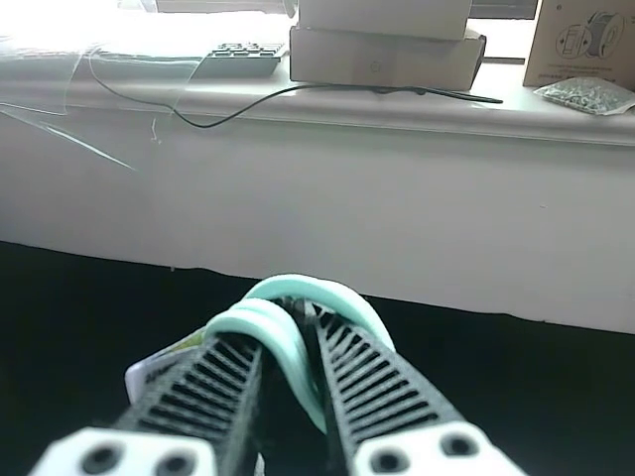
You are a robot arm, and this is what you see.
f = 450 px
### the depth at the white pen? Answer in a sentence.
I don't see any white pen in this image.

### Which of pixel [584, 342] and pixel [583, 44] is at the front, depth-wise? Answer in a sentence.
Pixel [583, 44] is closer.

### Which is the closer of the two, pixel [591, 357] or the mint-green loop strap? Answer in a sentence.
The mint-green loop strap sits closer.

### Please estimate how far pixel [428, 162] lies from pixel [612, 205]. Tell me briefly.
~18.7 cm

